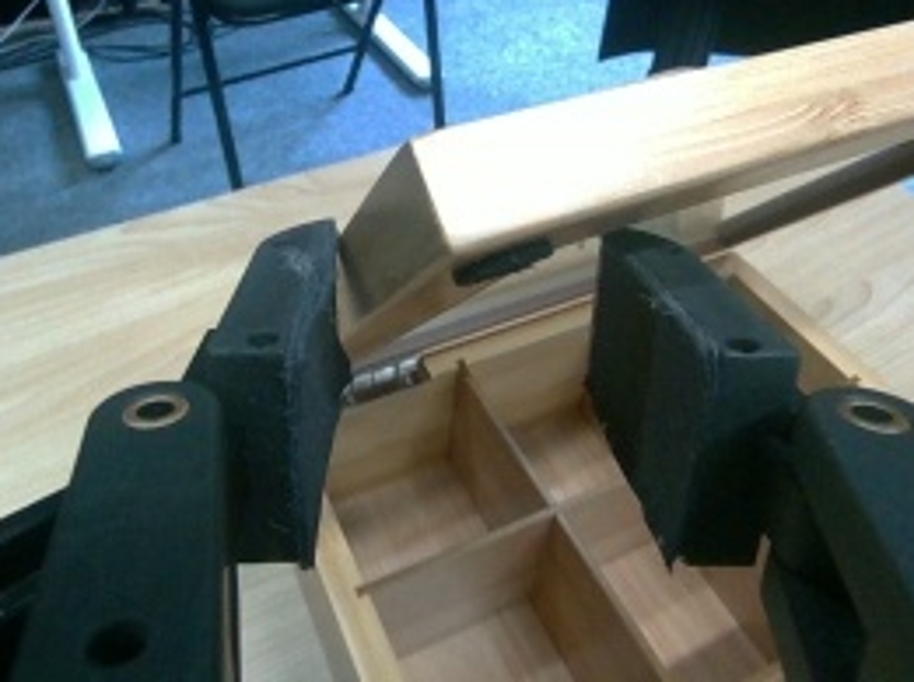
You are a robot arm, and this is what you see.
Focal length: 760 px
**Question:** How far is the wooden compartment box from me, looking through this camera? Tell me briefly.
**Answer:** Approximately 12.8 inches.

